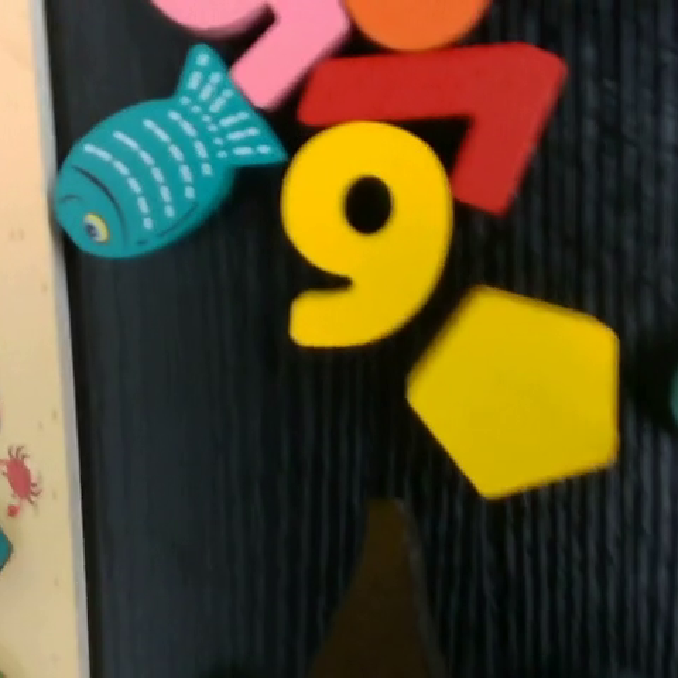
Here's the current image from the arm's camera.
Q1. For a loop over y counting up from 0 in top-left-origin pixel coordinates, which is reached first, the flat yellow pentagon at (519, 387) or the teal fish at (156, 171)?
A1. the teal fish

Q2. In a right-to-left scan of the image, is the flat yellow pentagon at (519, 387) met before or after the midpoint?
A2. before

Q3. Sliding the flat yellow pentagon at (519, 387) straight sideways in the image until it meets the teal fish at (156, 171), which direction would it travel: right or left?
A3. left

